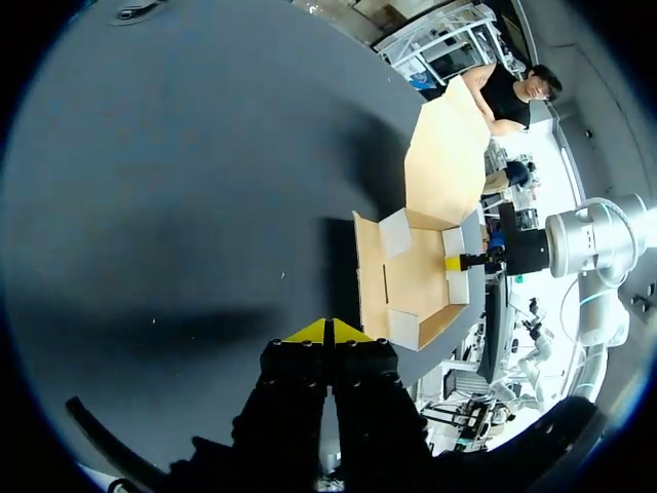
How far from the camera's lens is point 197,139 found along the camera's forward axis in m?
0.13

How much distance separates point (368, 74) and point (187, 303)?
0.43 m

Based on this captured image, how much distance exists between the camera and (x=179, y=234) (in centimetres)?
11.4

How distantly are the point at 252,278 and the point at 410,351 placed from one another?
229 millimetres

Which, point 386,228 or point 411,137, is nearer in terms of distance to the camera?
point 386,228

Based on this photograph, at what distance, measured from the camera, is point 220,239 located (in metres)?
0.13

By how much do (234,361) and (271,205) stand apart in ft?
0.39

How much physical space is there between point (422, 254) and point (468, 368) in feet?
4.66

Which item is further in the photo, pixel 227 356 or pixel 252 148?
pixel 252 148

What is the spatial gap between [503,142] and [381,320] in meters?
5.07

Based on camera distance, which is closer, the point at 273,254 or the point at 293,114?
the point at 273,254

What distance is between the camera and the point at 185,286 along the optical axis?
0.367 feet

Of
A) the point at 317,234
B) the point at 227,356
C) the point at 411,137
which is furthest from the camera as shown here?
the point at 411,137

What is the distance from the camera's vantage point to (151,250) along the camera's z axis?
0.329 ft

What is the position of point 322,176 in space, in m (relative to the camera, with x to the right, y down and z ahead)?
(-0.007, -0.061, 0.199)

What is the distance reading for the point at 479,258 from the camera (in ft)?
0.95

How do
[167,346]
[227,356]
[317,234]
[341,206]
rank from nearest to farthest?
[167,346], [227,356], [317,234], [341,206]

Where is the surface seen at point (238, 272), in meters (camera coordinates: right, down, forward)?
(-0.062, 0.021, 0.137)

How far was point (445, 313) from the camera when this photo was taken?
292 mm

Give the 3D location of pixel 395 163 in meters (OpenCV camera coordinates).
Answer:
(0.095, -0.113, 0.292)

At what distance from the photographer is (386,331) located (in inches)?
8.38

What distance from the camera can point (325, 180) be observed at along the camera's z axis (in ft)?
0.66

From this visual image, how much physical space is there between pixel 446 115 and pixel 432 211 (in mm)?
119
